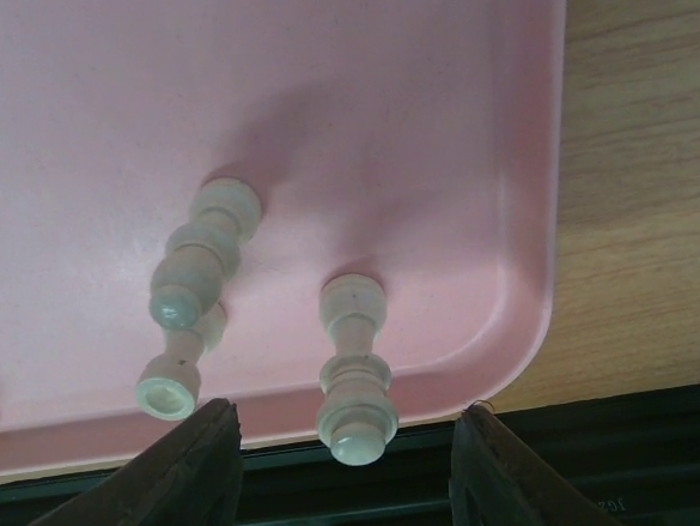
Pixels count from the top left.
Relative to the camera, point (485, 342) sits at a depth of 13 centimetres.
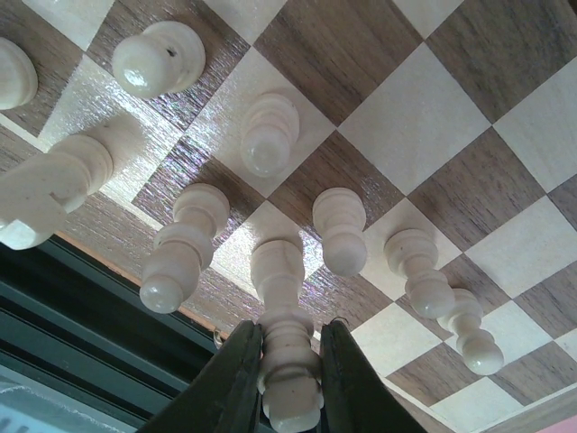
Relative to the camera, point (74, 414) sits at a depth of 20 centimetres.
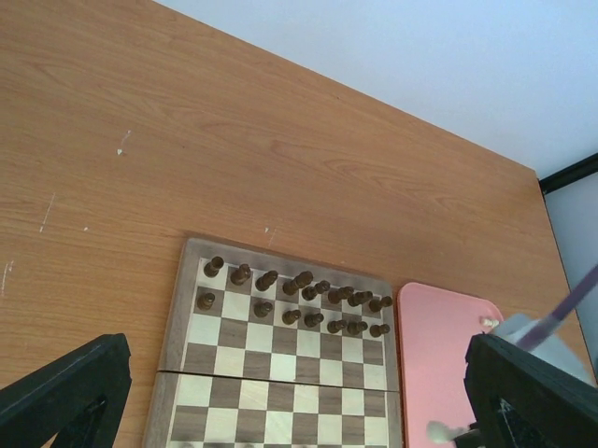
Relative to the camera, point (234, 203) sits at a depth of 48 centimetres.
